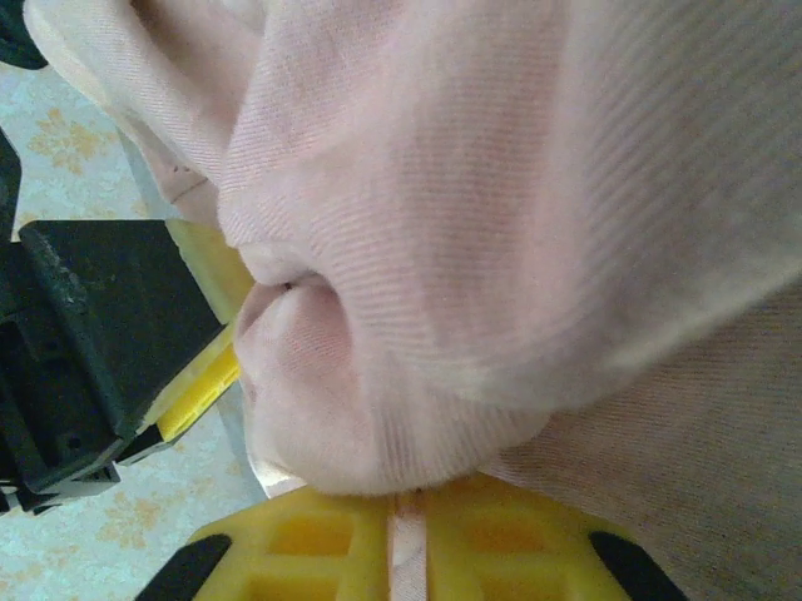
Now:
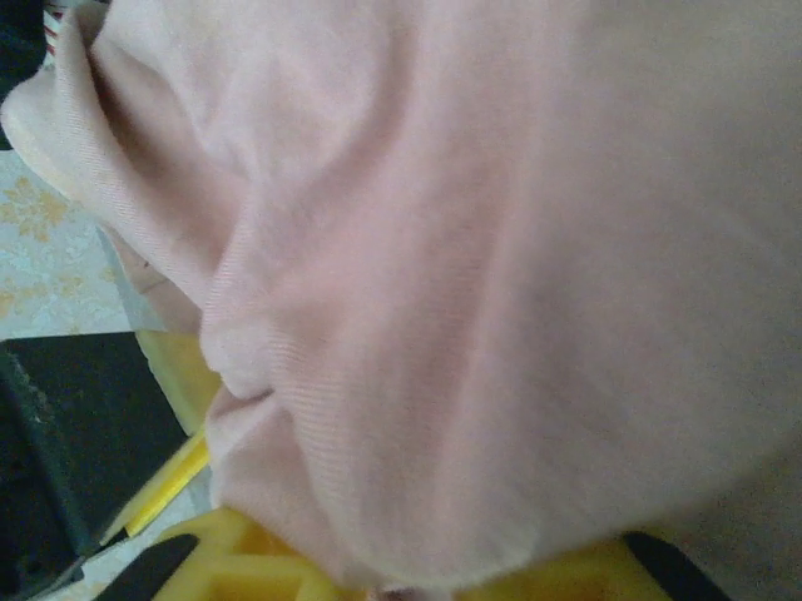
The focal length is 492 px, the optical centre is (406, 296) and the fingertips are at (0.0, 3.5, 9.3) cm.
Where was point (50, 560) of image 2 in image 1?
[89, 438]
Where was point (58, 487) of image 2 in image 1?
[93, 367]
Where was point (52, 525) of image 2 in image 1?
[88, 404]
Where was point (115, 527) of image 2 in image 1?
[151, 416]
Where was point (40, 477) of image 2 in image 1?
[75, 357]
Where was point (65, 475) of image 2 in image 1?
[100, 354]
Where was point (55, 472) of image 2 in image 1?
[90, 352]
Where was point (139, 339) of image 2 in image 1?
[169, 228]
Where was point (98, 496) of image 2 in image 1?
[133, 377]
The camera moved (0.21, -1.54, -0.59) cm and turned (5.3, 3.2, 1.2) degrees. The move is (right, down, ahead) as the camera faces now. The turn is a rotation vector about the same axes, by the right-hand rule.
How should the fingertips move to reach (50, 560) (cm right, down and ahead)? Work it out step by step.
Same point in image 1: (89, 438)
Lens distortion: small
Without the rotation = (89, 438) rotated by (-5.3, -3.2, -1.2) degrees = (41, 503)
Parallax in y = 503 − 560 = -57 px
Pixels from centre = 503 − 296 = 207 px
Depth = (focal length × move down − pixels from centre × move ahead) / parallax = (492 × (-1.54) − 207 × (-0.59)) / (-57) = (-757.68 − (-122.13)) / (-57) = -635.55 / (-57) = 11.1 cm
Right of the camera = (x − centre x) × depth / focal length = (50 − 406) × 11.1 / 492 = -8.0 cm
Down from the camera = (y − centre y) × depth / focal length = (560 − 296) × 11.1 / 492 = 6.0 cm
Offset = (right, down, depth) − fingertips = (-8.0, 6.0, 11.1) − (0.0, 3.5, 9.3) = (-8.0, 2.5, 1.8) cm
Would the fingertips close on that exact spot? no
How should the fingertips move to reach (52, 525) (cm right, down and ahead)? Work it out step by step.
Same point in image 1: (88, 404)
Lens distortion: small
Without the rotation = (88, 404) rotated by (-5.3, -3.2, -1.2) degrees = (41, 466)
Parallax in y = 466 − 525 = -59 px
Pixels from centre = 466 − 296 = 170 px
Depth = (focal length × move down − pixels from centre × move ahead) / parallax = (492 × (-1.54) − 170 × (-0.59)) / (-59) = (-757.68 − (-100.3)) / (-59) = -657.38 / (-59) = 11.1 cm
Right of the camera ≈ -8.1 cm
Down from the camera ≈ 5.3 cm
Offset = (right, down, depth) − fingertips = (-8.1, 5.3, 11.1) − (0.0, 3.5, 9.3) = (-8.1, 1.8, 1.8) cm
Would the fingertips close on that exact spot? no
